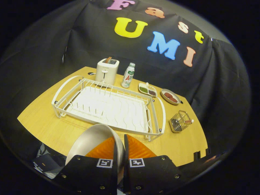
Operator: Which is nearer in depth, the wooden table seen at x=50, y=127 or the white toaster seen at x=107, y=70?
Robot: wooden table
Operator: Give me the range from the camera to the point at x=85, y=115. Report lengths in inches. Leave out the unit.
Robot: 12.5
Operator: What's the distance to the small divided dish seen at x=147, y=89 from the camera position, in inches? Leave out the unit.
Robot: 26.9
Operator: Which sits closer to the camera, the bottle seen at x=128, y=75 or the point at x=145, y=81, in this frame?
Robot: bottle seen at x=128, y=75
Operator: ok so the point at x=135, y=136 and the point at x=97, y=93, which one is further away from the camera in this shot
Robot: point at x=97, y=93
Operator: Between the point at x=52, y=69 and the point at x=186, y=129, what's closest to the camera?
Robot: point at x=186, y=129
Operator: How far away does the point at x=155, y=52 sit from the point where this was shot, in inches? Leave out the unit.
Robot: 31.3
